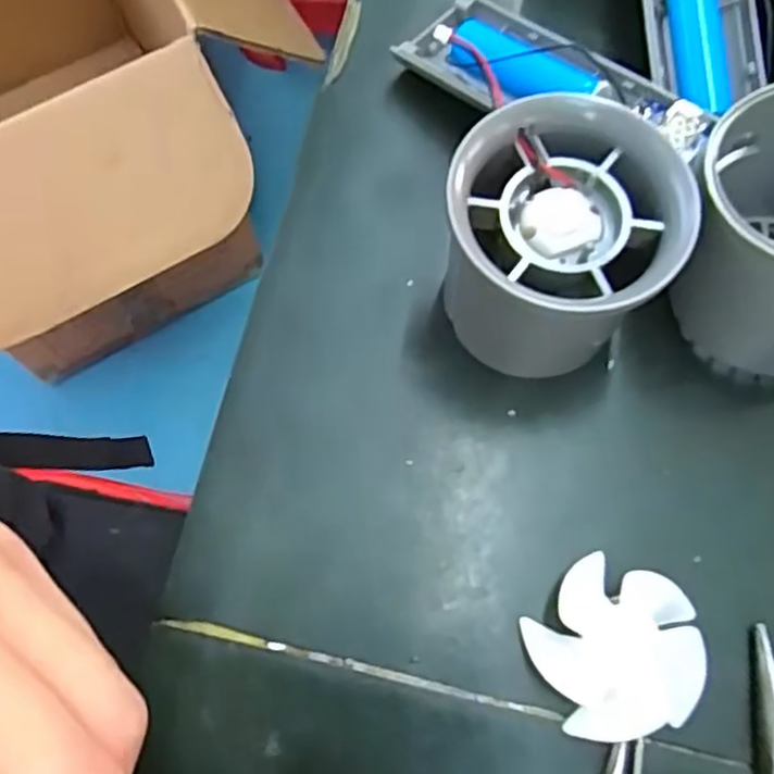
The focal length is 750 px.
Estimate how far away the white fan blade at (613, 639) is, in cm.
18.5
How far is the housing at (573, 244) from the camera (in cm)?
19.7
